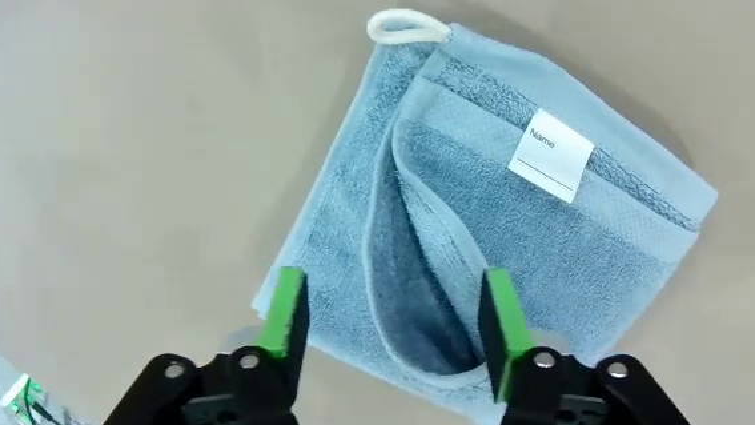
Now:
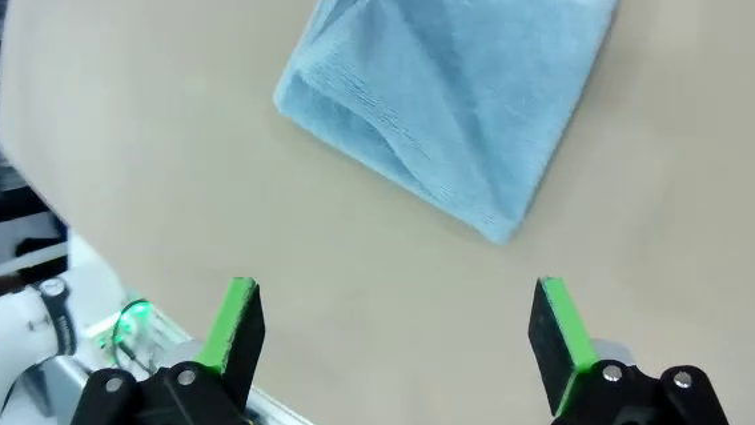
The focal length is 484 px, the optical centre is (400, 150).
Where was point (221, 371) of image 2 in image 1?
on the gripper
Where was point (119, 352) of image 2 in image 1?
[33, 412]
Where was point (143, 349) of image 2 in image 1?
[55, 409]
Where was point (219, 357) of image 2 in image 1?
on the gripper
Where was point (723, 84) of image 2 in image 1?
[748, 318]
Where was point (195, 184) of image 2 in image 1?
[132, 344]
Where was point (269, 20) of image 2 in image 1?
[231, 189]
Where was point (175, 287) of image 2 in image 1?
hidden
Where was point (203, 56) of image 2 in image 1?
[128, 206]
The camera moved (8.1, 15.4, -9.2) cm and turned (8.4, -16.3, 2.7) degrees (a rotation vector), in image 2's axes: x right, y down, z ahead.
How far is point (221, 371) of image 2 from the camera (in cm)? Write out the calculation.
Match in image 1: it moves with the camera, so can't triangulate
Depth by eye ≈ 10.2 cm
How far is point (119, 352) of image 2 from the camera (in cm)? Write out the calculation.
Match in image 1: (33, 412)
Lens distortion: too large to triangulate
Depth by eye ≈ 62.8 cm
